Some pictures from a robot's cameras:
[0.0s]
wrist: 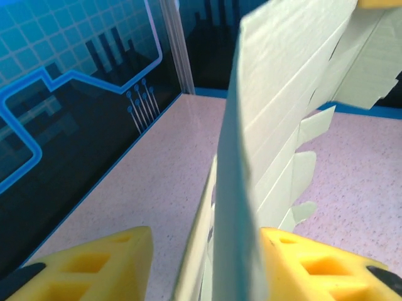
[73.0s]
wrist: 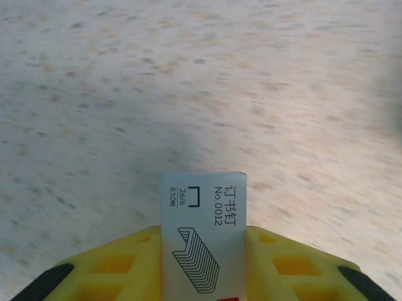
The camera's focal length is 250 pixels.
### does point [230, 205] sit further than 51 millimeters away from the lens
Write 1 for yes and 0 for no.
1

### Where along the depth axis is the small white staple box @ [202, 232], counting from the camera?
85 millimeters

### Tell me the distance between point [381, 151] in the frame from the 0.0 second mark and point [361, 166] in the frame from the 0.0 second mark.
69 millimeters

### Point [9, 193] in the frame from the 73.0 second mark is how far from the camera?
106 millimeters

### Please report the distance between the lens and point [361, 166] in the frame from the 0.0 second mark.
533 millimeters

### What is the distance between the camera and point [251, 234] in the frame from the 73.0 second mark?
81 millimeters

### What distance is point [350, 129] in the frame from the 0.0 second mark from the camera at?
622 millimeters

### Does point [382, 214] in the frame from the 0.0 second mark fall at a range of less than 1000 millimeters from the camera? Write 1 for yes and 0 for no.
1

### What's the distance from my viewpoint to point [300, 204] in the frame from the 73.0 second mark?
128 millimeters

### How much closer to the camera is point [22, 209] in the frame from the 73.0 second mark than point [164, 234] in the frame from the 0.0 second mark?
390 millimeters

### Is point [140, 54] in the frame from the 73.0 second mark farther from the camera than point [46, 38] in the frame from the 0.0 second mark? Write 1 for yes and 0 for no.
0

